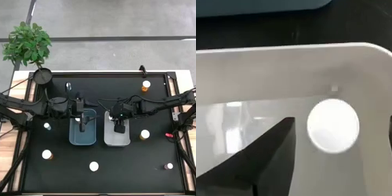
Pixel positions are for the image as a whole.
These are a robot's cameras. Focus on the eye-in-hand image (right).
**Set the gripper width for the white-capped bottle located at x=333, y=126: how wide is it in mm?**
26 millimeters

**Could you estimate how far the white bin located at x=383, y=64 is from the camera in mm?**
127 millimeters

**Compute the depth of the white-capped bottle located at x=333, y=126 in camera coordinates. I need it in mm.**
126 millimeters

